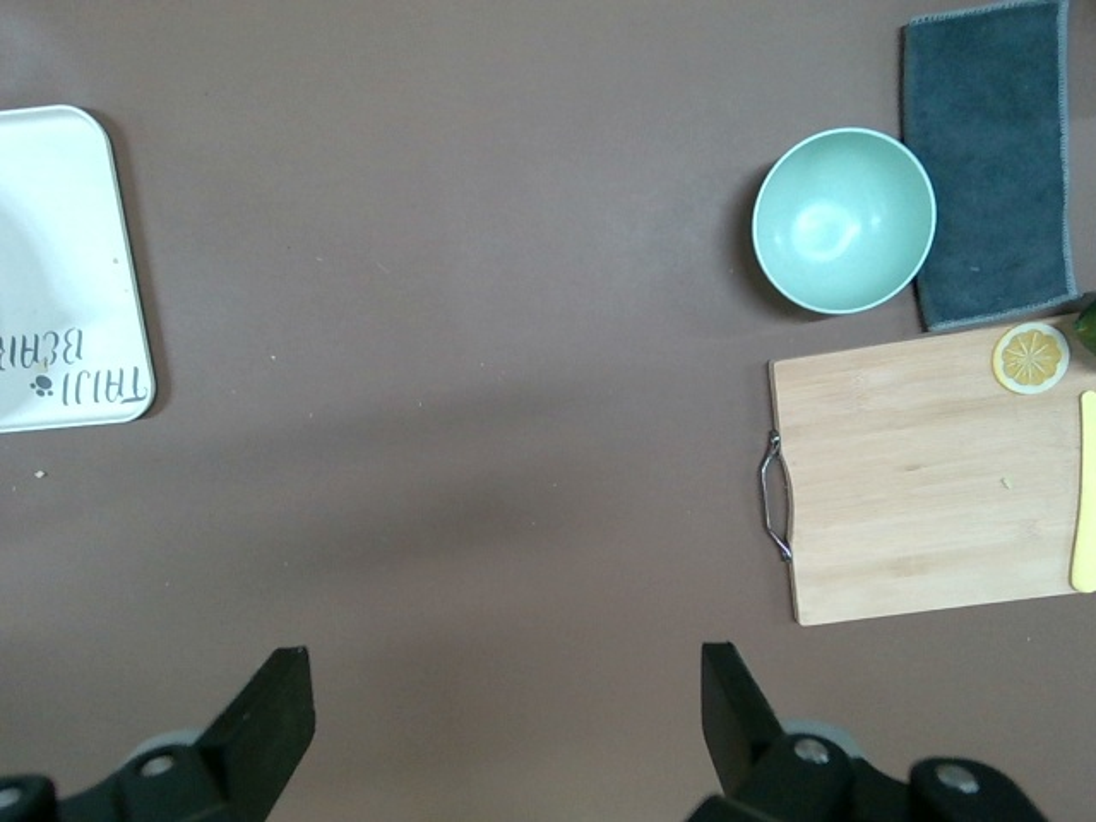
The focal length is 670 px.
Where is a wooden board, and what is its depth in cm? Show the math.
Pixel: (934, 478)
Endpoints: (927, 335), (960, 604)
Size in pixels = sqrt((960 - 927)**2 + (604 - 335)**2) = 271 px
Actual size ~ 23.5 cm
Depth = focal length * actual size / size in pixels = 670 * 23.5 / 271 = 58.1 cm
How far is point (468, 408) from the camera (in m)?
0.57
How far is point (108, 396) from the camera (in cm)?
58.2
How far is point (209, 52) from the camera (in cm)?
53.5
